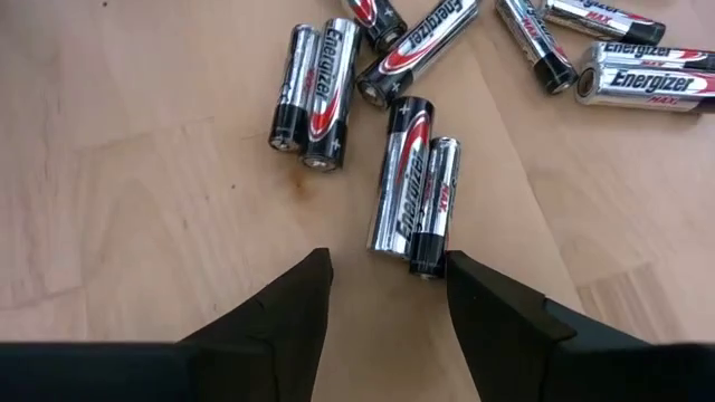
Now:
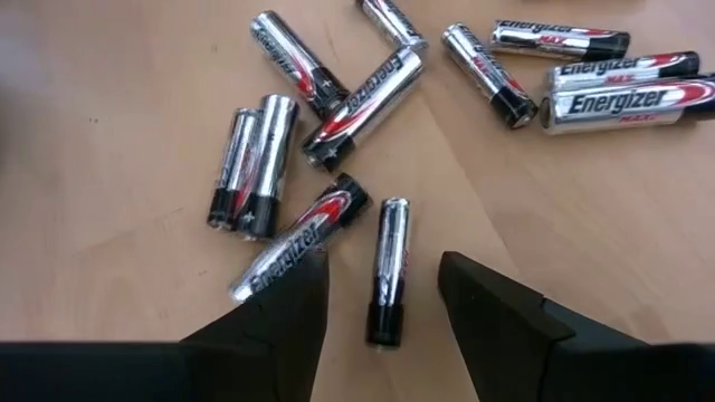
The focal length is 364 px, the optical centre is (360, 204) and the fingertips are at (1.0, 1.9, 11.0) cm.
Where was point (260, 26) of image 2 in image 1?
out of view
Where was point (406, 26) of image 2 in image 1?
out of view
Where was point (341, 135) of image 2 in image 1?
[404, 70]
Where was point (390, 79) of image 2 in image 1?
[449, 21]
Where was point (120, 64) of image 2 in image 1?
out of view
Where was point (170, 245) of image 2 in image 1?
[198, 154]
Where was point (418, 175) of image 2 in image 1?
[463, 120]
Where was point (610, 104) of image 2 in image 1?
[646, 83]
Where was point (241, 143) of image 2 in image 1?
[304, 60]
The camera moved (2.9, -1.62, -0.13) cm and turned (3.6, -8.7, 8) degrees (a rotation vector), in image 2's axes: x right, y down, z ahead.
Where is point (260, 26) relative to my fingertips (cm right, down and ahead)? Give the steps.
In image 1: out of view, so can't triangulate
Estimated depth: about 13.2 cm
Right of the camera = (x - centre x) * depth / focal length = (260 - 360) * 13.2 / 364 = -3.6 cm
Down from the camera = (y - centre y) * depth / focal length = (26 - 204) * 13.2 / 364 = -6.5 cm
From the fingertips = (right, down, depth) - fingertips = (-3.6, -6.5, 13.2) - (1.0, 1.9, 11.0) = (-4.6, -8.4, 2.2) cm
Between the fingers? no
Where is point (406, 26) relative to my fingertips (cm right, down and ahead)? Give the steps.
In image 1: out of view, so can't triangulate
Estimated depth: about 12.6 cm
Right of the camera = (x - centre x) * depth / focal length = (406 - 360) * 12.6 / 364 = 1.6 cm
Down from the camera = (y - centre y) * depth / focal length = (26 - 204) * 12.6 / 364 = -6.2 cm
From the fingertips = (right, down, depth) - fingertips = (1.6, -6.2, 12.6) - (1.0, 1.9, 11.0) = (0.6, -8.1, 1.6) cm
Between the fingers? no
